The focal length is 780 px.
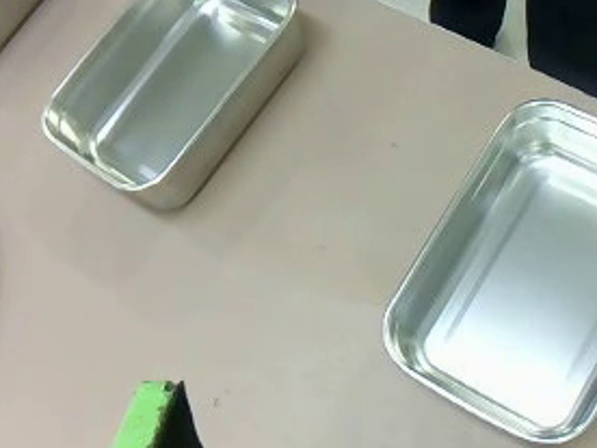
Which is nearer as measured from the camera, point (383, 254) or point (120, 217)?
point (383, 254)

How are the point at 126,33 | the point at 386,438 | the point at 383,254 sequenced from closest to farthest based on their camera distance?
the point at 386,438 → the point at 383,254 → the point at 126,33

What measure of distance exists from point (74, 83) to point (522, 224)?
334 mm

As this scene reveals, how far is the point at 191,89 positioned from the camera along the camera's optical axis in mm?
585

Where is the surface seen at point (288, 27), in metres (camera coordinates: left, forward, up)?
(0.008, 0.522, 0.134)

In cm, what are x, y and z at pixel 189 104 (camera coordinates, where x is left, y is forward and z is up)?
(8.3, 58.0, 8.9)

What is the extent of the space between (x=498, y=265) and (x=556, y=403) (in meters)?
0.093

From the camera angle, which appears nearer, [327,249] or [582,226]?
[582,226]

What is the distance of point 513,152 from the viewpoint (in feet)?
1.515

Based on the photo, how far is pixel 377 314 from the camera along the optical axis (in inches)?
18.89

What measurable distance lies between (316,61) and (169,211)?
0.494 ft

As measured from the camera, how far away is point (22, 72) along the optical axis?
644 millimetres

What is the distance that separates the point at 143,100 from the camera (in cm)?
59.2

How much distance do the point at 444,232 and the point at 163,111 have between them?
25.1 cm

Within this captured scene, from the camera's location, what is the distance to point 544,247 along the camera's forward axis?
0.465 meters

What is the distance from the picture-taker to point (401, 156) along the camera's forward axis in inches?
20.18

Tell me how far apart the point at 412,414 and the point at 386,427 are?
0.68 inches

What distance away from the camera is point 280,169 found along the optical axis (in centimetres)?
53.6

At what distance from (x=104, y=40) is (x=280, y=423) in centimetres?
30.5

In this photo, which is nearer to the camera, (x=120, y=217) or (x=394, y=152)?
(x=394, y=152)

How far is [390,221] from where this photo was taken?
0.499 meters

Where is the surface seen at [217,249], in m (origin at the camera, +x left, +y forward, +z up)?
(0.055, 0.526, -0.017)

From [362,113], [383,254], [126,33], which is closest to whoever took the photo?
[383,254]
